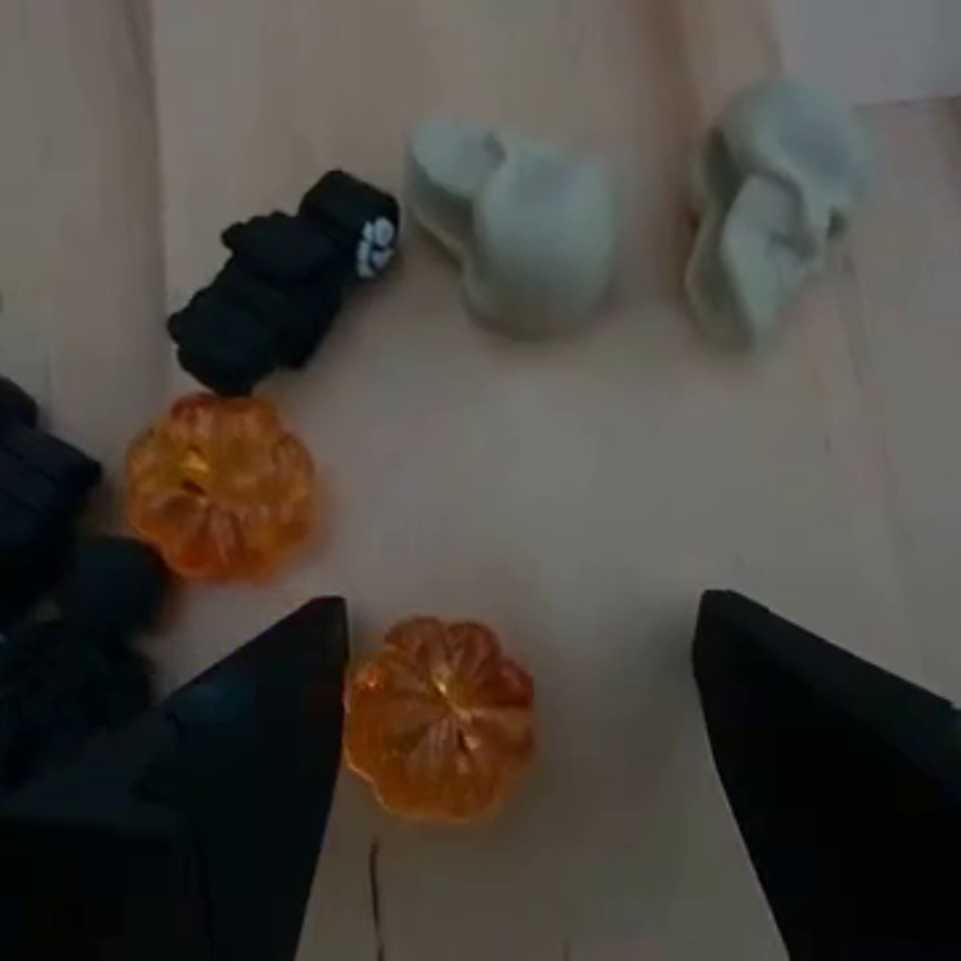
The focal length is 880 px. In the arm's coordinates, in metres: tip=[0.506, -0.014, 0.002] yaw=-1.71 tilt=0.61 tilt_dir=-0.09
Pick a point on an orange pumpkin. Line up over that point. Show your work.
Orange pumpkin: at (372, 719)
Where the gripper would land: (509, 635)
Gap right in the picture ≈ -0.017 m
Gap up in the picture ≈ -0.011 m
Picture right, in the arm's axes = (cos(yaw), sin(yaw)) = (cos(-1.71), sin(-1.71)) = (-0.139, -0.990)
Picture up, in the arm's axes = (-sin(yaw), cos(yaw)) = (0.990, -0.139)
Move = gap right × picture right + gap up × picture up = -0.017 × (-0.139, -0.990) + (-0.011) × (0.990, -0.139) = (-0.009, 0.018) m
Target = tip + move = (0.506, -0.014) + (-0.009, 0.018) = (0.497, 0.004) m
Length of the move = √((-0.009)² + 0.018²) = 0.02012 m
Lined up already (within 0.02 m)? 0.02012 ≥ 0.02, so no
